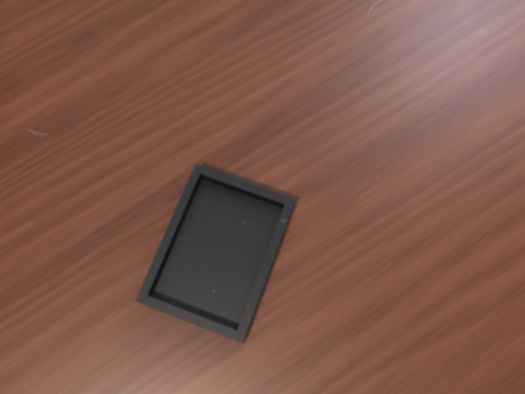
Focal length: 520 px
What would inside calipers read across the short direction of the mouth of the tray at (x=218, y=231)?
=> 4.4 cm
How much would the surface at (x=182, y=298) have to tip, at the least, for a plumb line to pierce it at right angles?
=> 0 deg
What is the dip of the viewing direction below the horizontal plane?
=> 73 deg
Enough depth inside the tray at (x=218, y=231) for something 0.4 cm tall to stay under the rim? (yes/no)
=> yes
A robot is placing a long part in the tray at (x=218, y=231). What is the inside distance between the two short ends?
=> 6.3 cm
